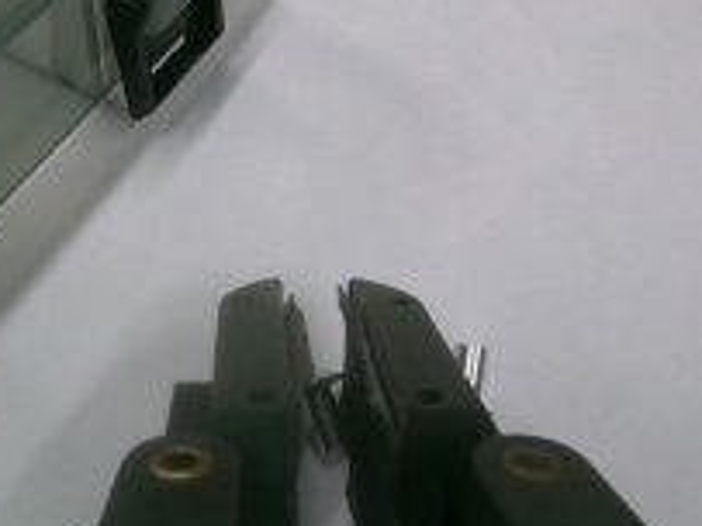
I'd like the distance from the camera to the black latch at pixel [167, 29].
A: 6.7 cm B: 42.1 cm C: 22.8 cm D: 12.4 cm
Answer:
D
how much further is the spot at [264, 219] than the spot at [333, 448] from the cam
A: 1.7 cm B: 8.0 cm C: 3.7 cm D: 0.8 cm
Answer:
C
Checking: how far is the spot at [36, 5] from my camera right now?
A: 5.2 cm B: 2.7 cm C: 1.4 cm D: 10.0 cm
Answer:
D
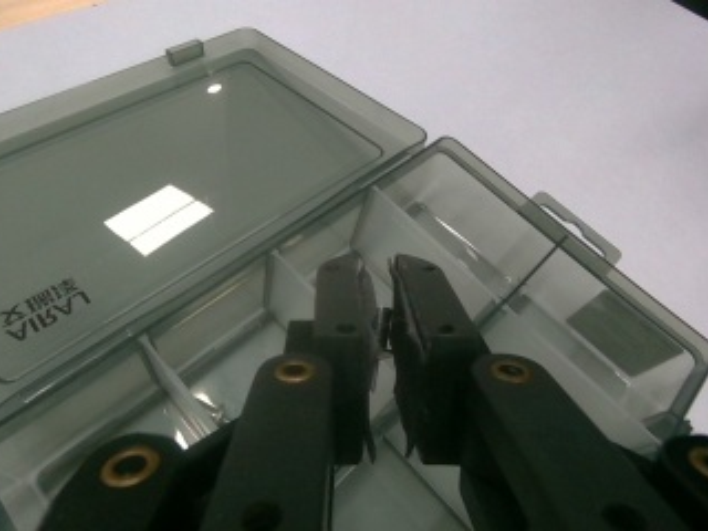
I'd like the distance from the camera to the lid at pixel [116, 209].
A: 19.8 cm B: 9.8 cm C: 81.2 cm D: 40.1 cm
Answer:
A
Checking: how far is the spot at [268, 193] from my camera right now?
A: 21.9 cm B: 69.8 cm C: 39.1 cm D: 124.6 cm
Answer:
A
